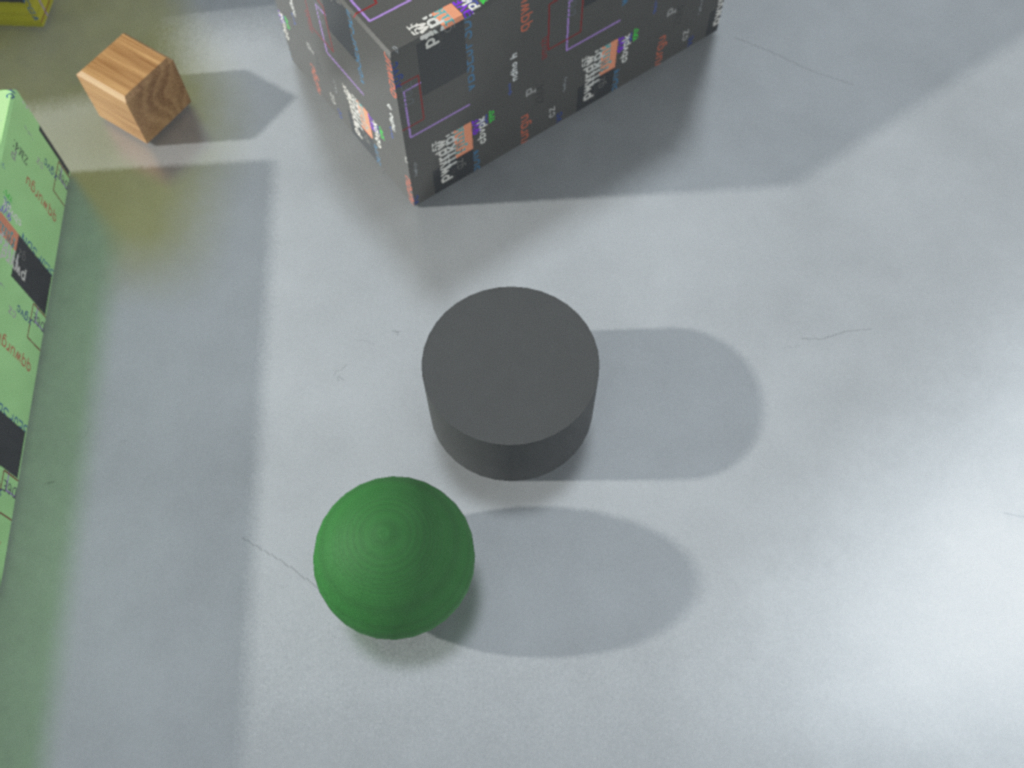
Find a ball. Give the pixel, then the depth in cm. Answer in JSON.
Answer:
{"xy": [394, 558], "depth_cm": 22.1}

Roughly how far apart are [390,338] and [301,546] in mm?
67

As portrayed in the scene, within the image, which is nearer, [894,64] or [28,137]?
[28,137]

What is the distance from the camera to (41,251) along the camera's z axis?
0.29m

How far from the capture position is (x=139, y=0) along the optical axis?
1.160ft

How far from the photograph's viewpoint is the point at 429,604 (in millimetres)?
226

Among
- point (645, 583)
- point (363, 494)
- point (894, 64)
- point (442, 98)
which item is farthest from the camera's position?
point (894, 64)

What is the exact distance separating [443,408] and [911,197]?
0.562ft

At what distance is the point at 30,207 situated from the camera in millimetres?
289

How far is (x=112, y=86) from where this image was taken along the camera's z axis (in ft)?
1.01

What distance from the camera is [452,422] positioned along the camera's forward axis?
250 millimetres

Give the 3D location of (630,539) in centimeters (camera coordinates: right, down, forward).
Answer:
(3.2, 4.2, 26.3)

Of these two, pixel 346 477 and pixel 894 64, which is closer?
pixel 346 477

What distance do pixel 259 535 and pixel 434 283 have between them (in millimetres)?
92

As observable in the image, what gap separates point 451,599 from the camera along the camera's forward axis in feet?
0.76

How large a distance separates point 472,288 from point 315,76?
0.10m

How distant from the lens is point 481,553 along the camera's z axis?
0.858ft

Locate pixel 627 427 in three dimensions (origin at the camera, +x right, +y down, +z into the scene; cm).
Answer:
(3.3, 1.2, 27.7)
